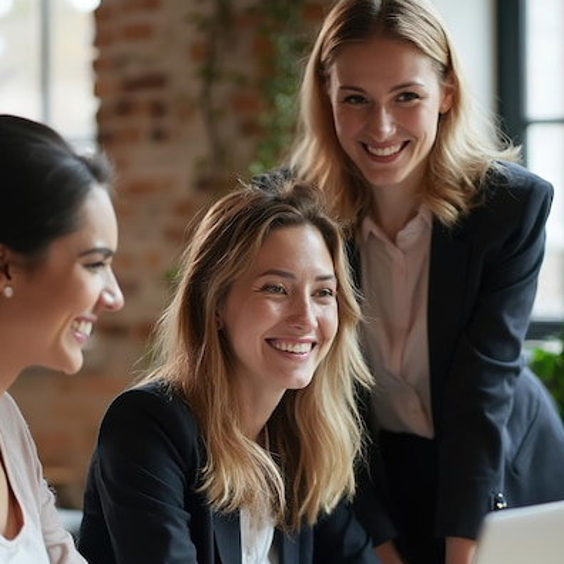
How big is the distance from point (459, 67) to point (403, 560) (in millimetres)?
905

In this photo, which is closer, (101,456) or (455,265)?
(101,456)

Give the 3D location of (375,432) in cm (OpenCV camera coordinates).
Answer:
(17, 28, 280)

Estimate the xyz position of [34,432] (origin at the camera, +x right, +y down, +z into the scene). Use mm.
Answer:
(-776, 472, 4696)

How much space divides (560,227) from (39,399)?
169 centimetres

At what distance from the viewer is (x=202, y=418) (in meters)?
2.33

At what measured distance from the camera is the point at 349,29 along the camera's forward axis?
2.70 m

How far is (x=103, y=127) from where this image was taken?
4.60 metres

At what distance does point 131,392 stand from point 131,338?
88.1 inches

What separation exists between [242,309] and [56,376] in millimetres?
2386

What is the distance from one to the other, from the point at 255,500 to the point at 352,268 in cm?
61

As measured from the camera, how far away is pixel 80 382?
182 inches

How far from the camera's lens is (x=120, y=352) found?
4.53 meters

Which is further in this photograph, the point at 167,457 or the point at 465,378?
the point at 465,378

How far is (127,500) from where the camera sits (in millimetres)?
2169

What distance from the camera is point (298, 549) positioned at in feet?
7.82

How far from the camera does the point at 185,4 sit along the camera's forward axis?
14.6 ft

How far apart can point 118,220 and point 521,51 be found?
1285 millimetres

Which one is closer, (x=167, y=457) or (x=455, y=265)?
(x=167, y=457)

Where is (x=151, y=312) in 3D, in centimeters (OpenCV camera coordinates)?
(-39, 9, 451)

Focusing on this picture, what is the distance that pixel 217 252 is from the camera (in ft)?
8.04
